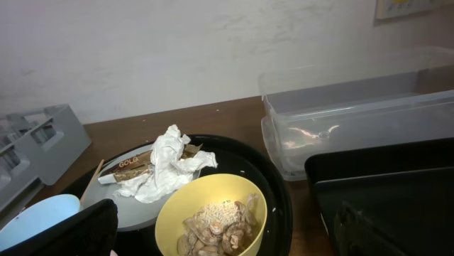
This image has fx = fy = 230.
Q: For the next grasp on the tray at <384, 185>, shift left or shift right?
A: right
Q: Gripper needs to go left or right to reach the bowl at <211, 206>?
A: left
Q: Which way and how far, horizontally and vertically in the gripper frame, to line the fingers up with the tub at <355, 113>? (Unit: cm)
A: right: 15.8 centimeters and down: 2.9 centimeters
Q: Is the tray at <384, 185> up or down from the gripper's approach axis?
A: down
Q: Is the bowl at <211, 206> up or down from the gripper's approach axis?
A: down
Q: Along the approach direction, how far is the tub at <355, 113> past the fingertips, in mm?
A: 190 millimeters
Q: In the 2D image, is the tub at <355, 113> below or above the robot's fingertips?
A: above
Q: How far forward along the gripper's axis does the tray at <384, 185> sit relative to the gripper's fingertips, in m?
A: 0.163 meters
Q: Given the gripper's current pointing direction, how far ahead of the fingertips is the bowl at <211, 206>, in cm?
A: 15.1 centimeters
